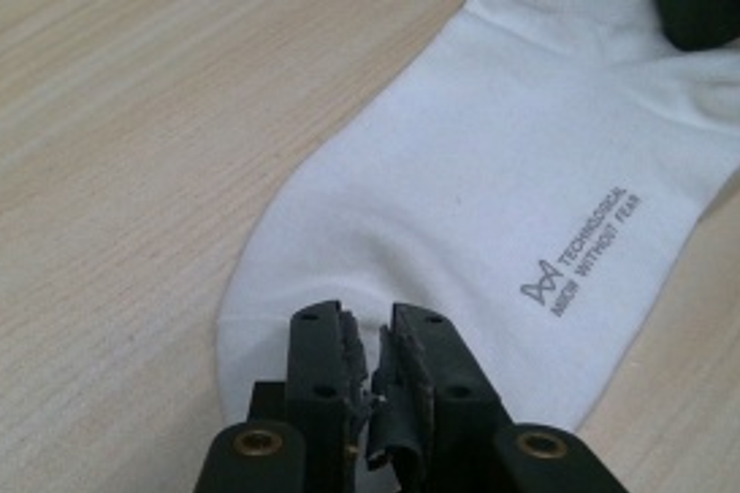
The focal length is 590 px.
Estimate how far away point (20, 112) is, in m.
0.14
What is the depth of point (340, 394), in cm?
7.3
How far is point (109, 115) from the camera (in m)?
0.14
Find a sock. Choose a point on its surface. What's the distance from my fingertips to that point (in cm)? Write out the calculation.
Where the fingertips would meet: pixel (367, 364), depth ≈ 11.4 cm
Sock: pixel (497, 201), depth ≈ 14.0 cm
Ahead = object depth - fingertip depth = 14.0 - 11.4 = 2.6 cm
Right of the fingertips ≈ 3.3 cm
Down from the fingertips ≈ -3.7 cm
Total distance = √(ahead² + right² + down²) = √(2.6² + 3.3² + (-3.7)²) = 5.6 cm
